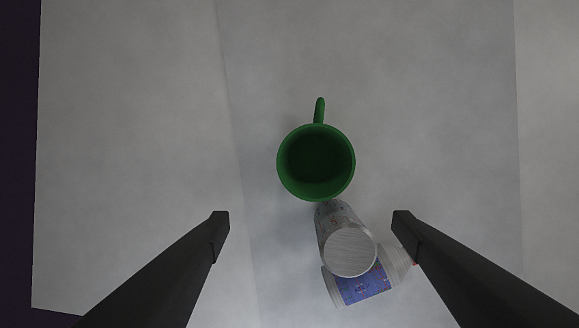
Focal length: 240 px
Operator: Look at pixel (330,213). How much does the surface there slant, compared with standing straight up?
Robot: Approximately 0°
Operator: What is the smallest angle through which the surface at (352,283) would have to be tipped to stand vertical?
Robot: Approximately 70°
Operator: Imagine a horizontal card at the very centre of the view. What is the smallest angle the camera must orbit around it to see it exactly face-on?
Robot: Approximately 6°
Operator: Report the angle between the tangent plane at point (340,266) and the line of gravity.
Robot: Approximately 90°
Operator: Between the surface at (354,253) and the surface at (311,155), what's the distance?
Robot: Approximately 16.4 centimeters
